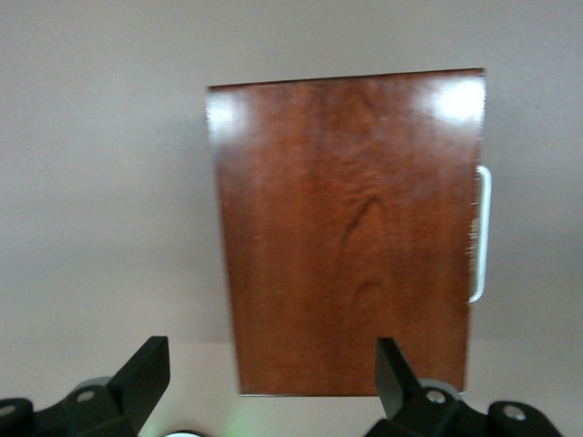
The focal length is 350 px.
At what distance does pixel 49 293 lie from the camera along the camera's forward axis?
0.638 metres

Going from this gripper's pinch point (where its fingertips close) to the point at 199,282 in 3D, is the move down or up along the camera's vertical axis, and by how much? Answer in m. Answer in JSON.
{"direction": "down", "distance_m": 0.042}

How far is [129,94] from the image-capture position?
0.550 meters

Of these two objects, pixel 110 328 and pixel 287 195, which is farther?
pixel 110 328

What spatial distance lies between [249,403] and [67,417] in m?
0.632

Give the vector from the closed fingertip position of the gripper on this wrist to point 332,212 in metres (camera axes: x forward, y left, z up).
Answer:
(0.189, -0.049, 0.072)

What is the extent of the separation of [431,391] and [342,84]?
279mm

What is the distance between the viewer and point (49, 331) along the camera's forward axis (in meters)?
0.656

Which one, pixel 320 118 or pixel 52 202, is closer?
pixel 320 118

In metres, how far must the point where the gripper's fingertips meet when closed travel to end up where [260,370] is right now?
0.262

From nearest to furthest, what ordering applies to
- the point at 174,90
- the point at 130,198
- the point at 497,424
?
1. the point at 497,424
2. the point at 174,90
3. the point at 130,198

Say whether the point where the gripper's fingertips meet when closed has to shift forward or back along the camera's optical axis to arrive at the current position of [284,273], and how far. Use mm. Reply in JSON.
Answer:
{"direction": "forward", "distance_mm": 208}

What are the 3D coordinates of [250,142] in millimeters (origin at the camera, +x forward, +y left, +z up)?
(345, 43, 78)

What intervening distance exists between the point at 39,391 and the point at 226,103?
0.716 m

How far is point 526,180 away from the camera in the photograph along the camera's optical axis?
0.536 metres

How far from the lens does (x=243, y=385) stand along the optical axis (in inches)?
16.07

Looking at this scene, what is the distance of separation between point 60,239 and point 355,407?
0.608 metres

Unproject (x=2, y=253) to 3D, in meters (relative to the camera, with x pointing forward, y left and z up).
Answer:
(0.627, 0.523, -0.056)

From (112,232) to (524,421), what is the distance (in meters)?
0.634

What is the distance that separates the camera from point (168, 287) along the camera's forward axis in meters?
0.618

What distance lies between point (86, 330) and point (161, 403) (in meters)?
0.199

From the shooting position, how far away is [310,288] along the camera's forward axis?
373 millimetres

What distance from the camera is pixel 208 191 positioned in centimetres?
57.6

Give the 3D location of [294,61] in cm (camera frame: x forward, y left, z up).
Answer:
(52.2, 0.0, 23.9)

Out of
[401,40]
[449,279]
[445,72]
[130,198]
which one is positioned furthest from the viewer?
[130,198]

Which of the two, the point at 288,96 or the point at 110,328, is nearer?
the point at 288,96

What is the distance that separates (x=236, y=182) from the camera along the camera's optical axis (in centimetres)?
35.5
